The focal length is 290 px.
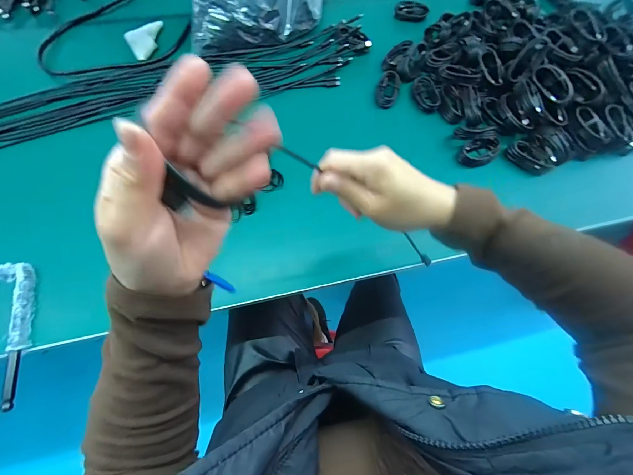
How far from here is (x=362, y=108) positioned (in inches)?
20.30

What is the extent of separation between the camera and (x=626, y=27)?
47.0 cm

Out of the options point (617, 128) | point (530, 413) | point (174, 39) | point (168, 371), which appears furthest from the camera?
point (174, 39)

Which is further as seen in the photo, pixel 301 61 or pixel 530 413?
pixel 301 61

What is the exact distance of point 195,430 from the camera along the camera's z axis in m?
0.287

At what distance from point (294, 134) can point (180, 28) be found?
13.13 inches

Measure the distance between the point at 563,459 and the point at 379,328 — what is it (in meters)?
0.469

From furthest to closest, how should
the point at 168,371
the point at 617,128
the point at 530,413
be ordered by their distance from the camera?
the point at 617,128 → the point at 168,371 → the point at 530,413

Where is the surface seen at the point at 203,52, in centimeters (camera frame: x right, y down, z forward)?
(-21.1, -34.5, 53.3)

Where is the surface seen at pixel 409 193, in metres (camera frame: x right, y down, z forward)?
(0.076, -0.036, 0.234)

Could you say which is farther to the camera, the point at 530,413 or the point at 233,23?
the point at 233,23

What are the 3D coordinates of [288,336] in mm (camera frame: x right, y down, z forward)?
(-50, 179, 515)

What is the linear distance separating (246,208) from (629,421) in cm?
41.6

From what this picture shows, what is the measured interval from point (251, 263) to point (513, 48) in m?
0.581

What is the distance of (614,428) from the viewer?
0.492 ft

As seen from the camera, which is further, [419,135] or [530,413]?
[419,135]

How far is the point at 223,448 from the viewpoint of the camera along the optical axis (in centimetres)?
14.5

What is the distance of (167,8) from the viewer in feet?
2.068

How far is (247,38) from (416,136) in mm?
359

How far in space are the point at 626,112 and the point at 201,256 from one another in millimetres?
687

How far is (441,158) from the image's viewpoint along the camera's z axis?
0.515m

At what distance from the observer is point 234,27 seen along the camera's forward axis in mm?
508

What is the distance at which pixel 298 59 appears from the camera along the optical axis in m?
0.551
